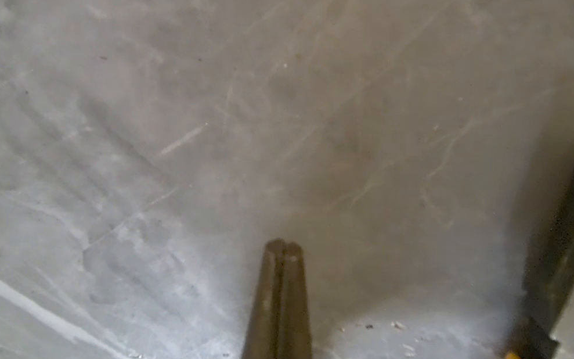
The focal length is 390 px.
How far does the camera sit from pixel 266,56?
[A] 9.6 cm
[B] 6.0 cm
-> [A] 9.6 cm
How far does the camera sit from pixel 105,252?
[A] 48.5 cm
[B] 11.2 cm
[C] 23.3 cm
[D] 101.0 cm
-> [B] 11.2 cm
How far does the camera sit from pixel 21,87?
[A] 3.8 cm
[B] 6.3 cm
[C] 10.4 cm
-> [C] 10.4 cm
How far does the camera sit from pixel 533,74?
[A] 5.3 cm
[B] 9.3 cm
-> [B] 9.3 cm
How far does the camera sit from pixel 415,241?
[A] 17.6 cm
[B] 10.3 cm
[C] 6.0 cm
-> [B] 10.3 cm
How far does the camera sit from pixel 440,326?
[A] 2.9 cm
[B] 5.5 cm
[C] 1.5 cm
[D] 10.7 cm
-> [D] 10.7 cm
